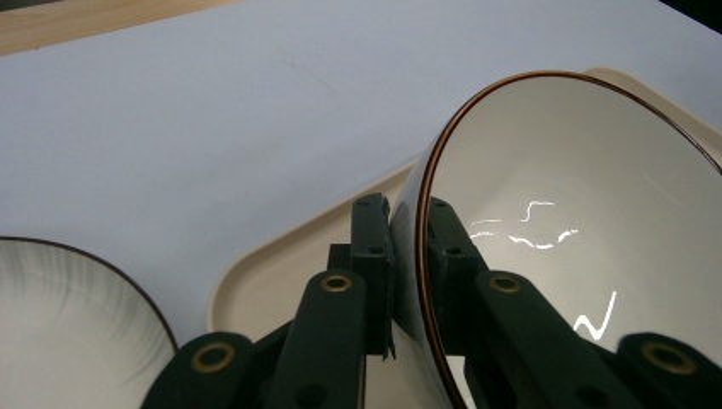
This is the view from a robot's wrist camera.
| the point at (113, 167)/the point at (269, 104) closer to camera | the point at (113, 167) |
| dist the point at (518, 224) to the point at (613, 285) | 3.5 centimetres |
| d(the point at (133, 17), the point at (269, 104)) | 17.5 centimetres |
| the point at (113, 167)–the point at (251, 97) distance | 9.7 centimetres |
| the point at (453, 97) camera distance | 28.9 centimetres |
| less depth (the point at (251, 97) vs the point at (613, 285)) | the point at (613, 285) |
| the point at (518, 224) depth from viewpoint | 12.0 centimetres |
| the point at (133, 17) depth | 32.1 centimetres |
